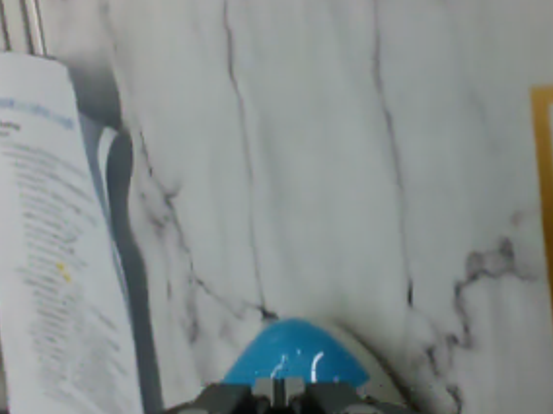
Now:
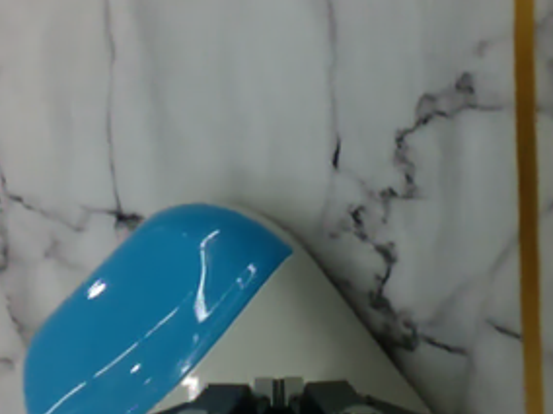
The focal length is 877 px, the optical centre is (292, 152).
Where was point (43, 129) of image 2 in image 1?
[214, 230]
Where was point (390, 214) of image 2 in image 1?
[454, 359]
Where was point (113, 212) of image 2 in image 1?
[260, 309]
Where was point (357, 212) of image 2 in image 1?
[431, 350]
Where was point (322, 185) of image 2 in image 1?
[401, 319]
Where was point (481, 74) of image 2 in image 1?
[518, 243]
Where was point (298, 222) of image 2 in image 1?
[385, 348]
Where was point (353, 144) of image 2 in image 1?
[422, 287]
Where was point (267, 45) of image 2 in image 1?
[355, 187]
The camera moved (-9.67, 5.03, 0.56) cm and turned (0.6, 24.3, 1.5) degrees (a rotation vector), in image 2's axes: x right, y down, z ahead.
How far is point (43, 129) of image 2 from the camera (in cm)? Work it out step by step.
Match in image 1: (214, 230)
Lens distortion: small
Corrected for the turn = (214, 230) rotated by (-0.6, -24.3, -1.5) degrees = (-199, 259)
Disparity in x = -199 - 43 = -242 px
Pixels from centre = -199 - 292 = -491 px
Depth = (focal length · move right - pixels from centre · move ahead) / disparity = (877 · (-9.67) - (-491) · 0.56) / (-242) = (-8480.59 - (-274.96)) / (-242) = -8205.63 / (-242) = 33.9 cm
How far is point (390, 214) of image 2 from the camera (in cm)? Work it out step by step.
Match in image 1: (454, 359)
Lens distortion: small
Corrected for the turn = (454, 359) rotated by (-0.6, -24.3, -1.5) degrees = (82, 372)
Disparity in x = 82 - 390 = -308 px
Pixels from centre = 82 - 292 = -210 px
Depth = (focal length · move right - pixels from centre · move ahead) / disparity = (877 · (-9.67) - (-210) · 0.56) / (-308) = (-8480.59 - (-117.6)) / (-308) = -8362.99 / (-308) = 27.2 cm
